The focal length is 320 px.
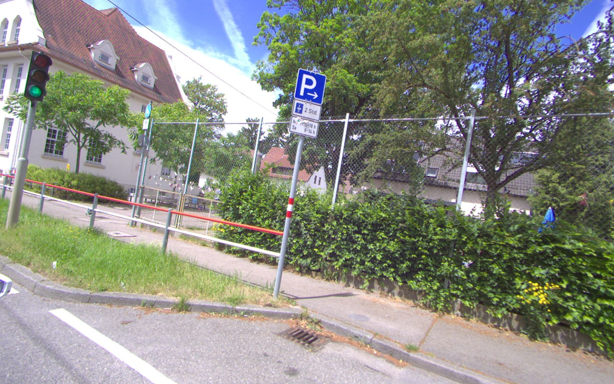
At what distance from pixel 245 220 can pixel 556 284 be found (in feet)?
19.0

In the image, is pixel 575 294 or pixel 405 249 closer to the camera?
pixel 575 294

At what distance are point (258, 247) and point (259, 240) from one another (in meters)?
0.15

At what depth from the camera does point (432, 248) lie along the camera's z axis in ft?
17.6

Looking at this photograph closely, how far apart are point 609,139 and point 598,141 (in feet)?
0.37

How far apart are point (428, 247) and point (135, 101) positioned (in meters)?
31.2

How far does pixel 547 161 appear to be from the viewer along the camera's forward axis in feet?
16.3

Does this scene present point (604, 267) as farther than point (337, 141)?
No

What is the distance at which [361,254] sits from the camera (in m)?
5.95

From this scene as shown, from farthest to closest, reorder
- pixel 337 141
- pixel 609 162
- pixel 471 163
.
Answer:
pixel 609 162, pixel 337 141, pixel 471 163

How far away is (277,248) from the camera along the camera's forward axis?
22.6ft

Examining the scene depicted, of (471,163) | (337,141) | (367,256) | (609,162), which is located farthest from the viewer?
(609,162)

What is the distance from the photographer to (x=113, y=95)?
15.0m

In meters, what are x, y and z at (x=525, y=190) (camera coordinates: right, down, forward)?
(17.11, -0.79, 24.83)

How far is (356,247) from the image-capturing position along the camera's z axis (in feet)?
19.6

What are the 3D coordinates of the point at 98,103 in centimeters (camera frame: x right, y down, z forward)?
(-937, -415, 1407)

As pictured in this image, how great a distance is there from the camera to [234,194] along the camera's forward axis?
769 centimetres

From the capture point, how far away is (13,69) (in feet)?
76.8

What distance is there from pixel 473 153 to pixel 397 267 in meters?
2.80

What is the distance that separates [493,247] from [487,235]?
7.7 inches

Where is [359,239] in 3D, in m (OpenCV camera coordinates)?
(0.98, 0.72, 6.01)

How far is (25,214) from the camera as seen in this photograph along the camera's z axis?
7.17 meters

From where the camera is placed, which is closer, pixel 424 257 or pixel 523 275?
pixel 523 275
